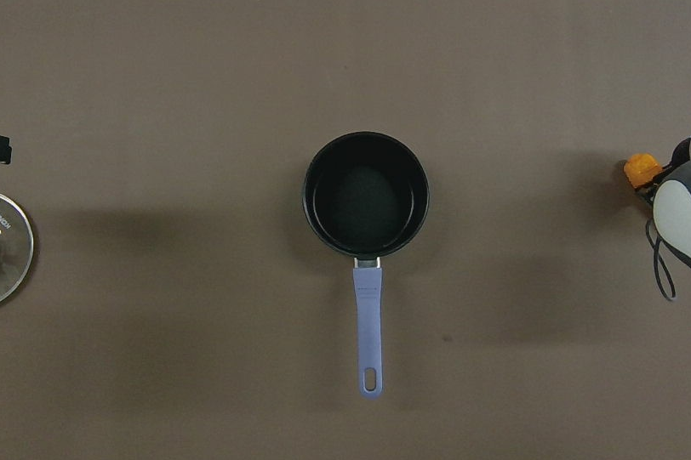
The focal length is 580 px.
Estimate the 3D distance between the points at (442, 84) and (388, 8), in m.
0.15
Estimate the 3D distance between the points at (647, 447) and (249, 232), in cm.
64.6
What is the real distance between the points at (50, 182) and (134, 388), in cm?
32.6
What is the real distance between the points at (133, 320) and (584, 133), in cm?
73.1
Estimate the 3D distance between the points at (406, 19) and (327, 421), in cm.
61.4
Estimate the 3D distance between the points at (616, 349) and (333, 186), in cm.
47.9
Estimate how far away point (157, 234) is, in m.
0.86
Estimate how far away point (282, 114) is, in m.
0.89
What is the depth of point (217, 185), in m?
0.88
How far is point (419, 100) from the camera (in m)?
0.90
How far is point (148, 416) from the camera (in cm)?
82.8
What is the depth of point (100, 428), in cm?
82.1
